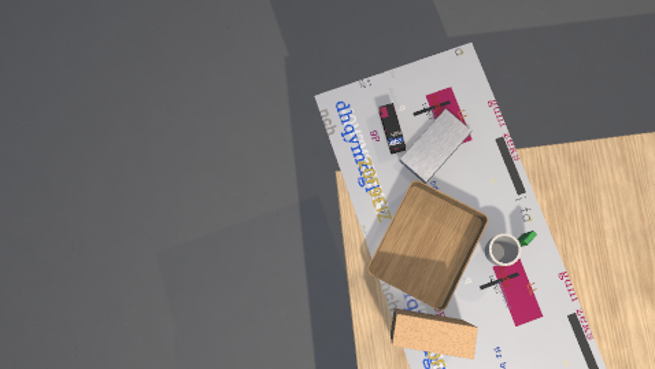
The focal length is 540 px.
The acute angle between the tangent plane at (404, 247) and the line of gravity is 90°.
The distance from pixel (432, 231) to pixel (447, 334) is 9.2 inches.
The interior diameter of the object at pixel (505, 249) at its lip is 1.8 inches.
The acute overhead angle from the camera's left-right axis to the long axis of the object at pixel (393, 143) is 76°.
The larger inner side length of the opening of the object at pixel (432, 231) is 7.1 inches.
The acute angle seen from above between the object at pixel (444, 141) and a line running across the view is 47°.
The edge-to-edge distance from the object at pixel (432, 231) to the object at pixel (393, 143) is 2.7 inches.
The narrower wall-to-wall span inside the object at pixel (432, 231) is 5.8 inches.
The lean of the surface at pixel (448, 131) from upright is 90°.
